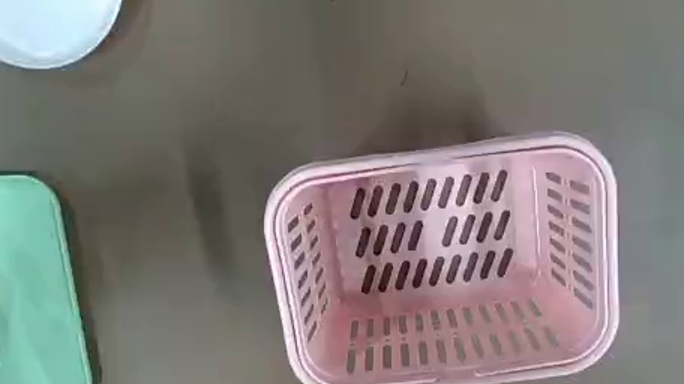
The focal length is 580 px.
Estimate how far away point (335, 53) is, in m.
0.56
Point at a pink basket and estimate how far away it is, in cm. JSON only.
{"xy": [447, 269], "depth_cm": 61.9}
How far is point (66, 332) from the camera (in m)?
0.64
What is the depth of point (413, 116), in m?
0.58
